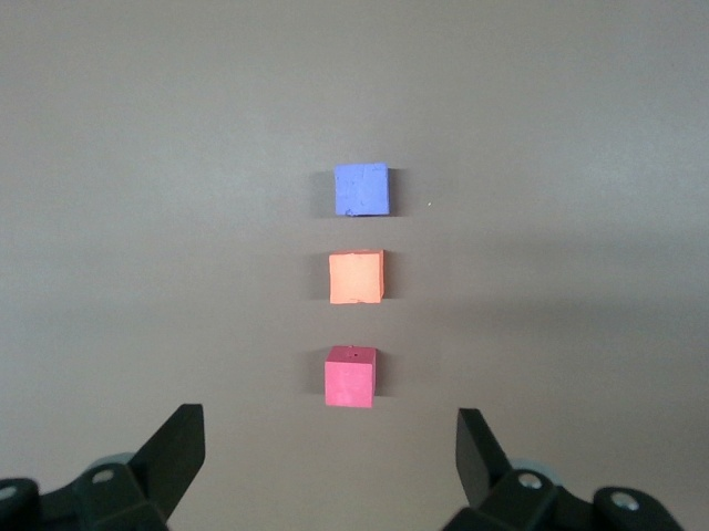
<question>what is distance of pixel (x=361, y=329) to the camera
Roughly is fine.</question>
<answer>23 inches</answer>
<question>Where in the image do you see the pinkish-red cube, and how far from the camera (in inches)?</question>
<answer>(x=351, y=377), 21 inches</answer>
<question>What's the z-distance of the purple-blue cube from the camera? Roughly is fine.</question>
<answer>20 inches</answer>
